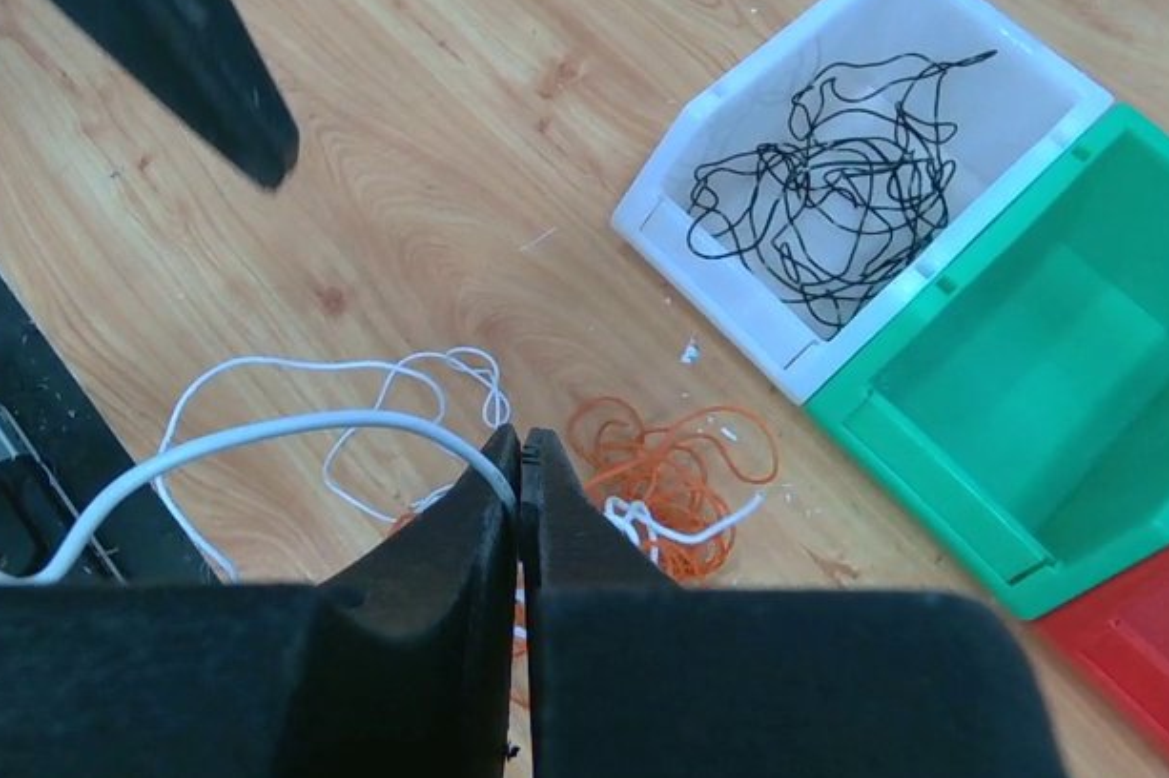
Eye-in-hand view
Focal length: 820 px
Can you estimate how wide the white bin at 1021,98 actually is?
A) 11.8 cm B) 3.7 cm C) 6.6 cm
A)
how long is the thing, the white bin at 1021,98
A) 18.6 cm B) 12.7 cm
A)
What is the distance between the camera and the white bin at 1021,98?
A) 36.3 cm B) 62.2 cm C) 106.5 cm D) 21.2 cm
A)
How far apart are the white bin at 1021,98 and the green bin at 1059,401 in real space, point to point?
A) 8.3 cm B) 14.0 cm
B)
